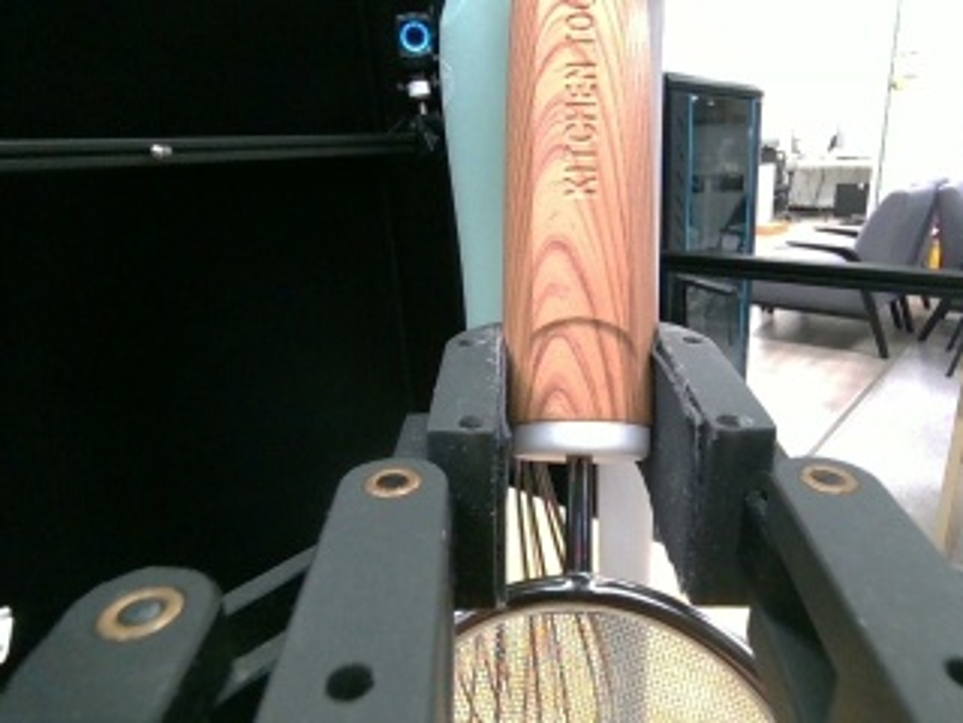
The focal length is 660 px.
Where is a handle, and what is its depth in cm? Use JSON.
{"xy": [582, 227], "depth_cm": 10.1}
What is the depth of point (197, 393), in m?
1.130
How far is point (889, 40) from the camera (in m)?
3.765
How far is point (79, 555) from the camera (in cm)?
104.8
